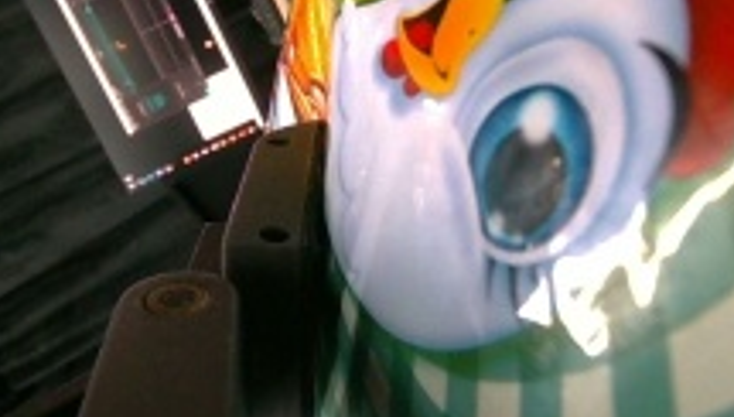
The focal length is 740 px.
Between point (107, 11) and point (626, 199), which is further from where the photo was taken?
point (107, 11)

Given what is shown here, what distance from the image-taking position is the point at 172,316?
8.5 cm

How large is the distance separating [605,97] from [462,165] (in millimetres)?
19

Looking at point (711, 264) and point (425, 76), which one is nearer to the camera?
point (711, 264)

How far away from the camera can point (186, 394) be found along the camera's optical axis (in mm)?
74

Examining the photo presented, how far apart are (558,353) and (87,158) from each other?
2448 mm

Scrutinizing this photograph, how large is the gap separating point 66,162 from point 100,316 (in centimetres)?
53.5

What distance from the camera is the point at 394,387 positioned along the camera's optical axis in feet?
0.28

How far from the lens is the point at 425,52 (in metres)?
0.08

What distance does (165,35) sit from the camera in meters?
1.75

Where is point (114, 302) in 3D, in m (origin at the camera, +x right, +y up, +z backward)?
(-0.842, -0.312, -2.487)

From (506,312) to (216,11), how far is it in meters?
1.81

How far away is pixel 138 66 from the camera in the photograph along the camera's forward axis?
1.76 meters

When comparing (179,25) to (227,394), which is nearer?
(227,394)

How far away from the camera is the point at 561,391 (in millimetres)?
63

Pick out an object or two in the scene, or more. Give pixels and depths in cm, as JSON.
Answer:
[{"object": "printed cartoon chicken", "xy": [571, 158], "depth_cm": 6.2}]

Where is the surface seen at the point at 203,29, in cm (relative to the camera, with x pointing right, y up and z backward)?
(-39.0, 42.8, -175.7)

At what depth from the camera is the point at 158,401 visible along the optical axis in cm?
7.3
